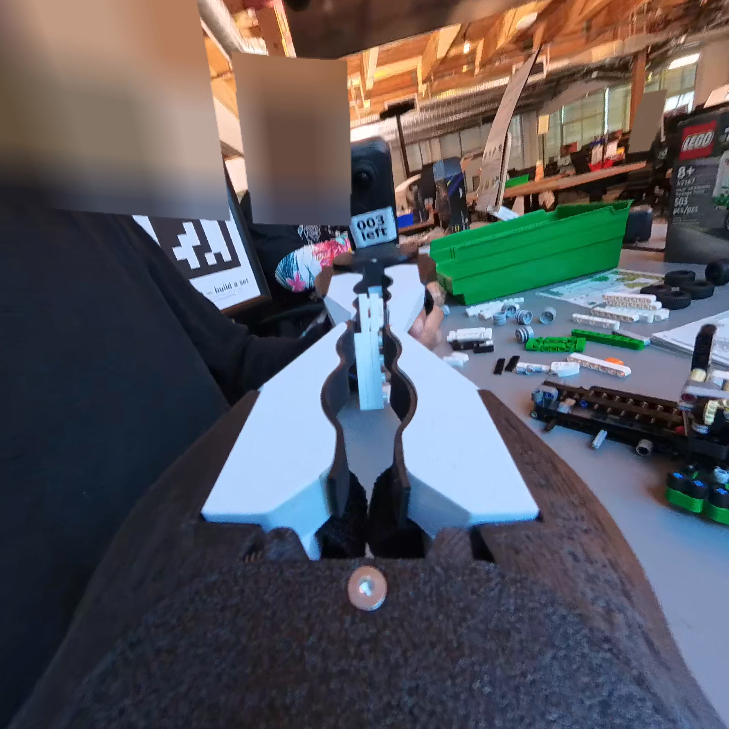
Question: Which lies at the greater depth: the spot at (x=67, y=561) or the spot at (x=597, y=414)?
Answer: The spot at (x=597, y=414) is the farther one.

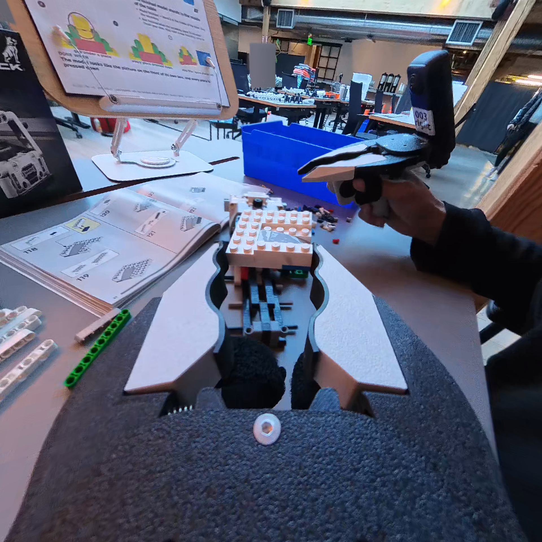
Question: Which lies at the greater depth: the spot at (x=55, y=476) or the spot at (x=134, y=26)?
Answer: The spot at (x=134, y=26) is the farther one.

